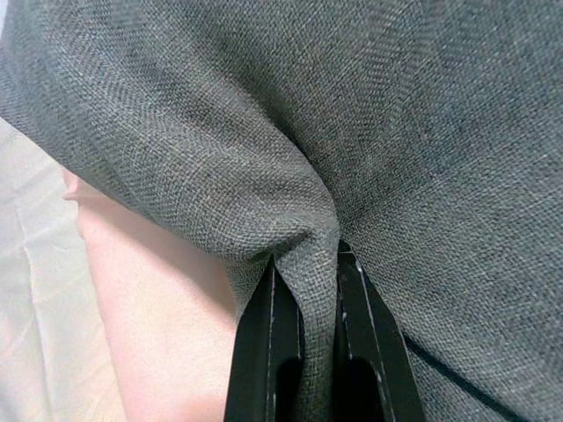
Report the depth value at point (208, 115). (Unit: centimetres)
around 8.1 cm

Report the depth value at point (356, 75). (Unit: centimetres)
around 7.5 cm

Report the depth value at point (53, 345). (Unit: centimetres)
around 30.9 cm

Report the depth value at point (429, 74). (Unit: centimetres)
around 6.9 cm

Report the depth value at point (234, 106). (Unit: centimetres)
around 8.2 cm

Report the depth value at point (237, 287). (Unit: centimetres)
around 8.4 cm

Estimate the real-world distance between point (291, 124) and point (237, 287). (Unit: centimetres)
around 4.2 cm

